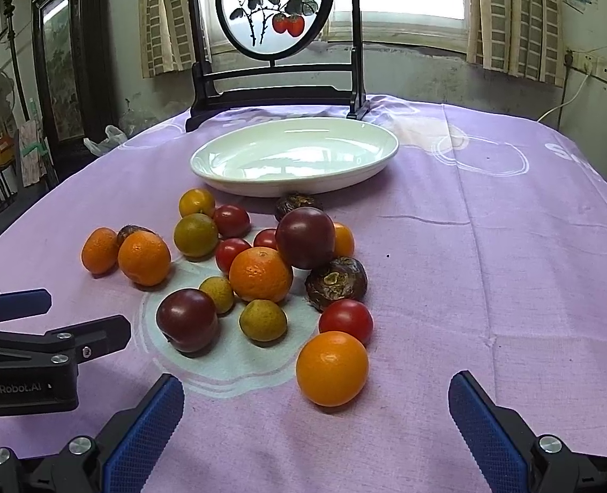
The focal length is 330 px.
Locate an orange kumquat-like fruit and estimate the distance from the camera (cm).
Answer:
(331, 368), 14.7 cm

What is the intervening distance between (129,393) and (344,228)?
0.618 ft

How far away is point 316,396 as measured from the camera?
0.489ft

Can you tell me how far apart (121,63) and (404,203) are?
1.726 metres

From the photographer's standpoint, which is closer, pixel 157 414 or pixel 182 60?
pixel 157 414

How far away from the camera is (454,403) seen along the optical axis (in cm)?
9.8

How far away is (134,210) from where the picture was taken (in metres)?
0.367

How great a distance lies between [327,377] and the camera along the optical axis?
5.75 inches

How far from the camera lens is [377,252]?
263 millimetres

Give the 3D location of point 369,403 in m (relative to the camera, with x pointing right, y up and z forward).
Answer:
(0.035, -0.083, 0.158)

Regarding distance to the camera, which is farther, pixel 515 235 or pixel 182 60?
pixel 182 60

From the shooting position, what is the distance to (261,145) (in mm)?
471

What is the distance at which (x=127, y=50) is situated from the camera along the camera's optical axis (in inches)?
50.48

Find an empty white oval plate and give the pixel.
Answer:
(219, 172)

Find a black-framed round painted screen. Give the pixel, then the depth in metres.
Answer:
(275, 5), 0.501 metres

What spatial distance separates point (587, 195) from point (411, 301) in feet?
1.136

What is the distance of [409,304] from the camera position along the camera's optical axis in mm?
214

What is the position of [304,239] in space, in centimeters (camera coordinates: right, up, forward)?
(0.1, 0.5, 20.4)

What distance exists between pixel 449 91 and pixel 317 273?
1119mm

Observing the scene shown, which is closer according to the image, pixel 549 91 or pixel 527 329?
pixel 527 329
